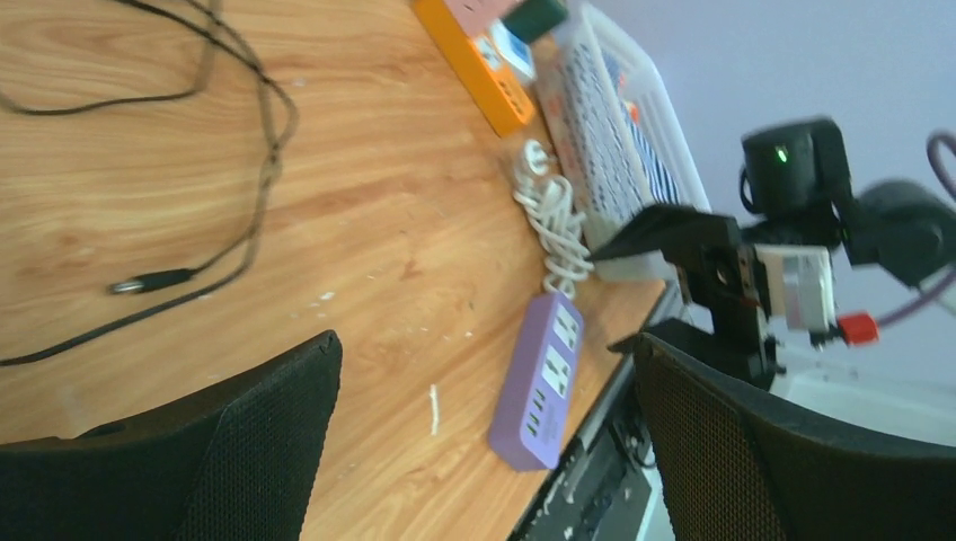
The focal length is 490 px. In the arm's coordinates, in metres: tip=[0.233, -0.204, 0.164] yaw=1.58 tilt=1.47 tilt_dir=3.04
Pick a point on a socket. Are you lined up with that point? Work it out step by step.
Socket: pixel (525, 433)
Where the gripper would land, going straight down: (258, 420)
Gap right in the picture ≈ 0.183 m
Gap up in the picture ≈ 0.024 m (measured parallel to the ground, though from here the point appears below the landing spot)
Picture right, in the arm's axes = (cos(yaw), sin(yaw)) = (cos(1.58), sin(1.58)) = (-0.009, 1.000)
Picture up, in the arm's axes = (-sin(yaw), cos(yaw)) = (-1.000, -0.009)
Move = gap right * picture right + gap up * picture up = 0.183 * (-0.009, 1.000) + 0.024 * (-1.000, -0.009) = (-0.026, 0.183) m
Target = tip + move = (0.233, -0.204) + (-0.026, 0.183) = (0.207, -0.021) m
Length of the move = sqrt((-0.026)^2 + 0.183^2) = 0.185 m
Lined up (within 0.02 m)? 0.185 >= 0.02, so no
